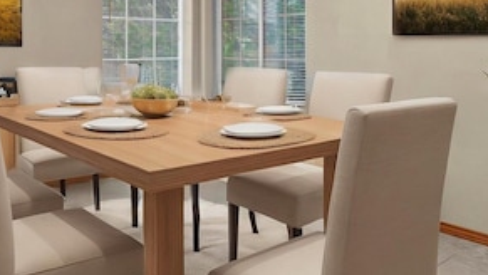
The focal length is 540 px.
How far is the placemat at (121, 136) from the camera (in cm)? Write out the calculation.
Endpoints: (63, 133), (167, 130)
Real size: about 36.1 cm
Size in pixels = sqrt((167 - 63)^2 + (133 - 130)^2) = 104 px
Distance = focal length * real size / size in pixels = 540 * 36.1 / 104 = 187.4 cm
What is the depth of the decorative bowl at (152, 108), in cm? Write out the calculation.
Endpoints: (132, 105), (177, 105)
Real size: about 19.2 cm
Size in pixels = 177 - 132 = 45 px
Distance = focal length * real size / size in pixels = 540 * 19.2 / 45 = 230.4 cm
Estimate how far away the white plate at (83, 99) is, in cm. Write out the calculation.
Endpoints: (64, 99), (103, 99)
Real size: about 19.6 cm
Size in pixels = 103 - 64 = 39 px
Distance = focal length * real size / size in pixels = 540 * 19.6 / 39 = 271.4 cm
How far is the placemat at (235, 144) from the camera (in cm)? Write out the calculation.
Endpoints: (198, 141), (315, 137)
Real size: about 38.1 cm
Size in pixels = sqrt((315 - 198)^2 + (141 - 137)^2) = 117 px
Distance = focal length * real size / size in pixels = 540 * 38.1 / 117 = 175.8 cm
